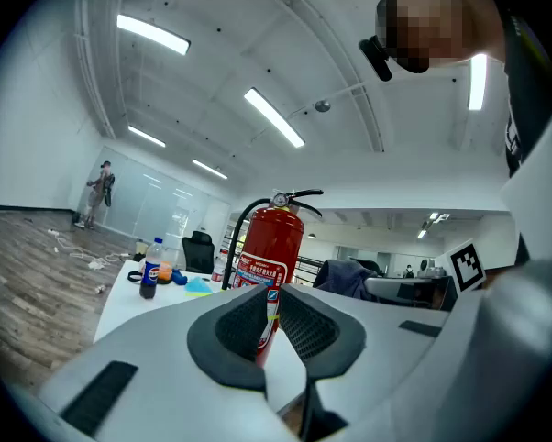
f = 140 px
Is the spot at pixel (200,307) more remote from the camera than the spot at pixel (236,192)? True or false?
Answer:
false
The spot at pixel (207,114) — depth? Reply in plain English.
Answer:
Roughly 2.71m from the viewpoint.
How far does the camera sit from the extinguisher? Reply in plain English. Don't guess: give "n/a" if it isn't shown.
Answer:
It's 0.27m away.
